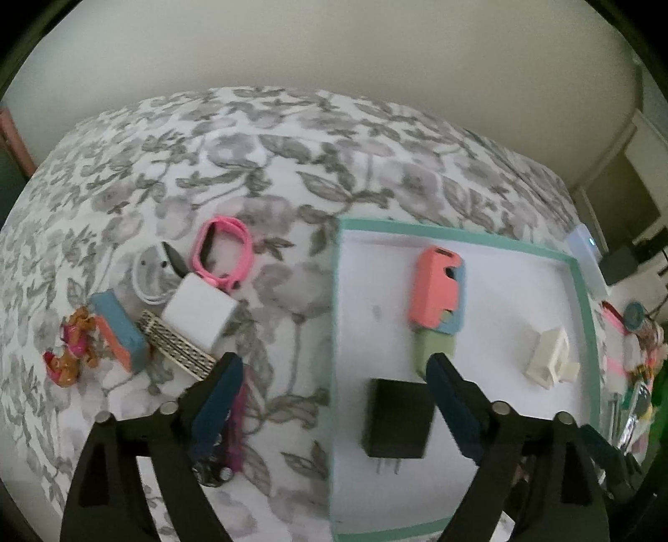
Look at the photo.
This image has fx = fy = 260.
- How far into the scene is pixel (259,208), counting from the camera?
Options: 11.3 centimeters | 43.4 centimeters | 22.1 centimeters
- 22.1 centimeters
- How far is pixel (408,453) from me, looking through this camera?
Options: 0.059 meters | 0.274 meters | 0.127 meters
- 0.127 meters
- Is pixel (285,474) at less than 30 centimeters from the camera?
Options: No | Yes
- Yes
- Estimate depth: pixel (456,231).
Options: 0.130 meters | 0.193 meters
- 0.193 meters
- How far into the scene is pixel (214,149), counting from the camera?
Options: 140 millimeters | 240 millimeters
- 240 millimeters
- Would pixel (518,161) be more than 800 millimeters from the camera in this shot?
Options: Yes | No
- No
